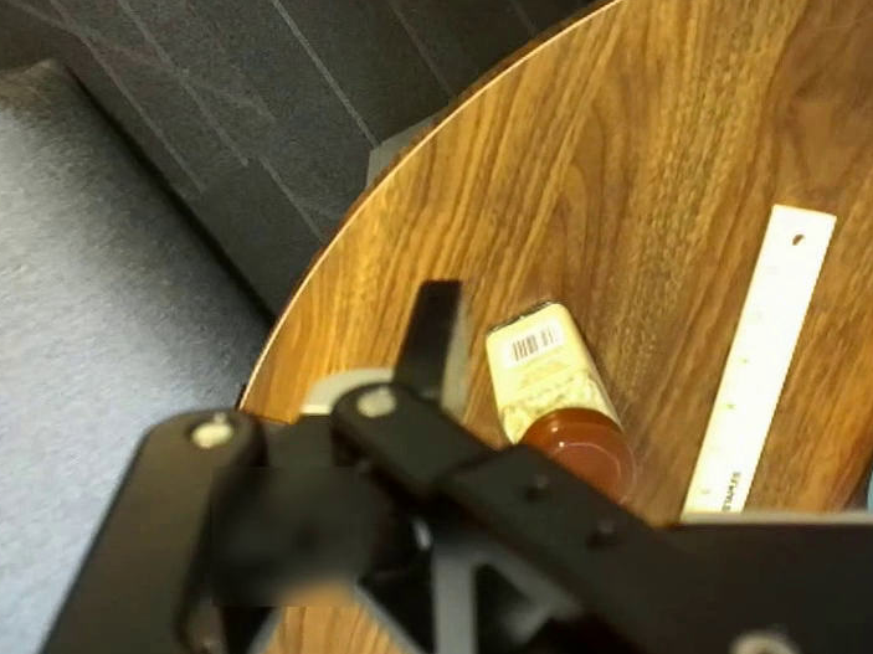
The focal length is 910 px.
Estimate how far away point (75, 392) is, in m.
1.09
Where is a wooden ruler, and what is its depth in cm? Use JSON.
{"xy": [801, 230], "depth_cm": 43.8}
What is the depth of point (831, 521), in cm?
9.8
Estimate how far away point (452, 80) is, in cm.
144.3
